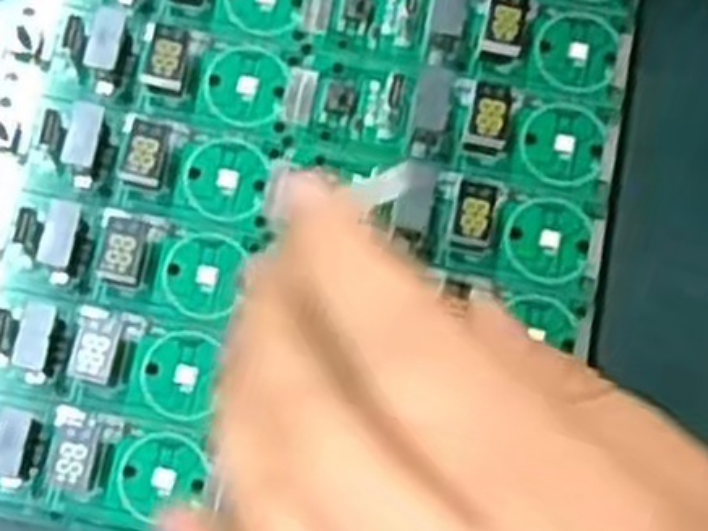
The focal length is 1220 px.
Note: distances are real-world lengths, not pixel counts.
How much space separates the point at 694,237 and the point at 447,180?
0.06 meters

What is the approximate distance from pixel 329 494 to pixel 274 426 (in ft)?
0.05

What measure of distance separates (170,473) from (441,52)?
0.11m

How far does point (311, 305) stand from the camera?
7.53 inches

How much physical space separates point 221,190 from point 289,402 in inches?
3.08

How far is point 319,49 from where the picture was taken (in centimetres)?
26.9

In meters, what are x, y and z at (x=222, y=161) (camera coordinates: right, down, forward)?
(-0.028, -0.022, 0.261)

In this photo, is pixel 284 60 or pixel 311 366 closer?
pixel 311 366

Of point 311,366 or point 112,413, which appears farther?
point 112,413

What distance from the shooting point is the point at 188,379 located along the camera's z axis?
0.812 feet

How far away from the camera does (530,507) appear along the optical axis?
17.1 cm

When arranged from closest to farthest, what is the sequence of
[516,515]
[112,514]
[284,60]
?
[516,515] < [112,514] < [284,60]

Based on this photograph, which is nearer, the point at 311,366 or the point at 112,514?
the point at 311,366

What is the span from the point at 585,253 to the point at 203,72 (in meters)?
0.09

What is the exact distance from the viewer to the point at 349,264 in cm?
18.9

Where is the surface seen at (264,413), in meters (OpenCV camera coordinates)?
(-0.015, 0.024, 0.198)

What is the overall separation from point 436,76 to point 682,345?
0.08 meters

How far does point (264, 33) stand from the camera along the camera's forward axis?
269mm

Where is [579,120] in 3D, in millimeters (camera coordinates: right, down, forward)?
(48, -31, 270)

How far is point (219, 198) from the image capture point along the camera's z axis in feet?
0.85

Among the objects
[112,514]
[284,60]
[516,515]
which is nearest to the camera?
[516,515]

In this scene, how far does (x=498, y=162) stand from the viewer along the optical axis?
0.27 meters

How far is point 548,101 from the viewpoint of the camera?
0.27m
